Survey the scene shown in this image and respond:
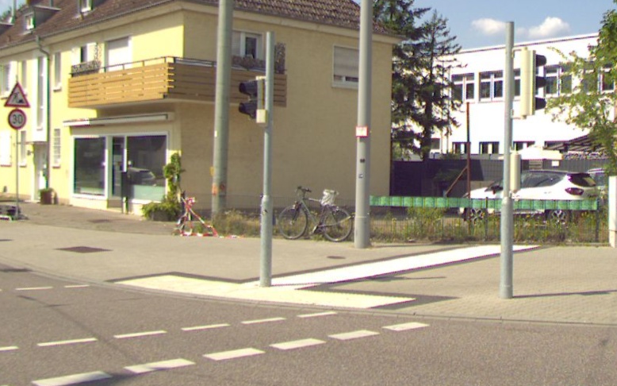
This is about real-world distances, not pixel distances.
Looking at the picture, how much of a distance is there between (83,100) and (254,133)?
592cm

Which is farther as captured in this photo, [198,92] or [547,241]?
[198,92]

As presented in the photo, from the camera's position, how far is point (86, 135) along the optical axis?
95.2 feet

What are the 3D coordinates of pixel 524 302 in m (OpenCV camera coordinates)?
(2.65, 1.29, 9.54)

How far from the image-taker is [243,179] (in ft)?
83.0

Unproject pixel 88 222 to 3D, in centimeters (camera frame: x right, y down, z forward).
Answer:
(-627, 81, 2309)

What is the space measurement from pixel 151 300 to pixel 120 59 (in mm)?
18701

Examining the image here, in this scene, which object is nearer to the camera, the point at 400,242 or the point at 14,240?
the point at 400,242

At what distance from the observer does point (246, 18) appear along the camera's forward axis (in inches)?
985

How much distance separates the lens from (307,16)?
26.6 metres

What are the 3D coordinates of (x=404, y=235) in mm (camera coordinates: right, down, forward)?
(2041, 852, 16490)

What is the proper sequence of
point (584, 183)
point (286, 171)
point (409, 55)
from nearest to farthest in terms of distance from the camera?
point (584, 183) < point (286, 171) < point (409, 55)

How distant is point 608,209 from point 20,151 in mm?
25464

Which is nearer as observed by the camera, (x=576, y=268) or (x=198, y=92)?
(x=576, y=268)

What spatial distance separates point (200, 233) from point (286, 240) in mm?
2464

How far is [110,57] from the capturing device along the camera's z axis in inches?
1098

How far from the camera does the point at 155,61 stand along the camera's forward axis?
25.0 metres

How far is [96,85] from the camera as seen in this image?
1022 inches

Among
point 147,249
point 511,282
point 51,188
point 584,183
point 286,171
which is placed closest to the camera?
point 511,282

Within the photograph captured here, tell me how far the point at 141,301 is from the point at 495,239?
8.51 meters

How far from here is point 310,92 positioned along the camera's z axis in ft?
88.0

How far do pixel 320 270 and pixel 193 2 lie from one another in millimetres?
13391

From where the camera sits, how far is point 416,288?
1065cm
